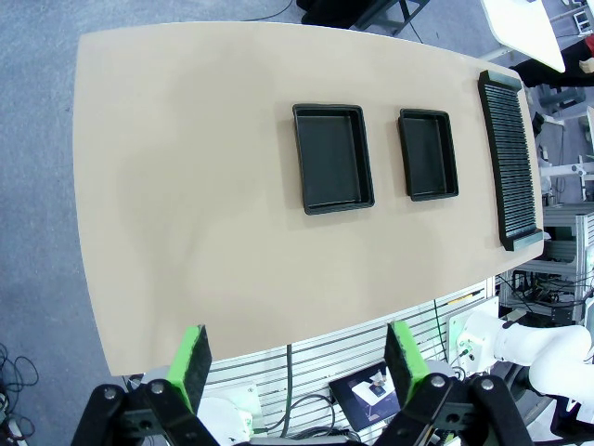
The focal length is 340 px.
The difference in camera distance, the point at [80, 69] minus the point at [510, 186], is -333 mm.
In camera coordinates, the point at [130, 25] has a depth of 1190 mm.
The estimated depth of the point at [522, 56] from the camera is 2254 mm.
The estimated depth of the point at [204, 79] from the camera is 515 mm.
